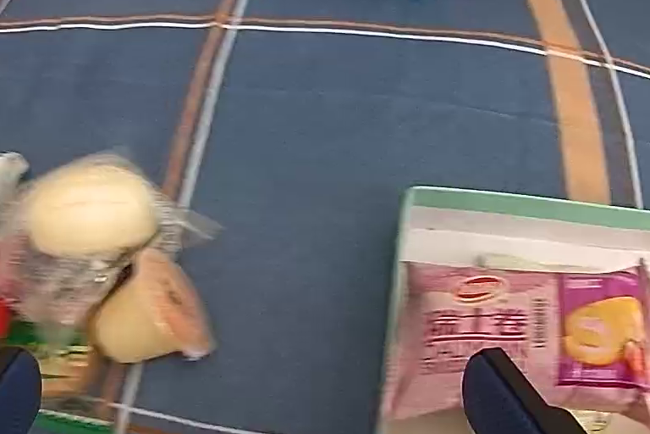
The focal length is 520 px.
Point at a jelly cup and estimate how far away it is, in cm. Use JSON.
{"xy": [158, 323], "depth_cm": 18.3}
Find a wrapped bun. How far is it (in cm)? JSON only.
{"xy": [90, 213], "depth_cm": 19.7}
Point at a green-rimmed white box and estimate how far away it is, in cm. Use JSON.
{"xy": [615, 213], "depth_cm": 18.9}
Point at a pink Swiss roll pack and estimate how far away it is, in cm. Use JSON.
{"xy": [522, 340], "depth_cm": 14.4}
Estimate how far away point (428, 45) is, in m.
0.279
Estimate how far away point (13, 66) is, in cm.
31.6
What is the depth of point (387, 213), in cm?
23.1
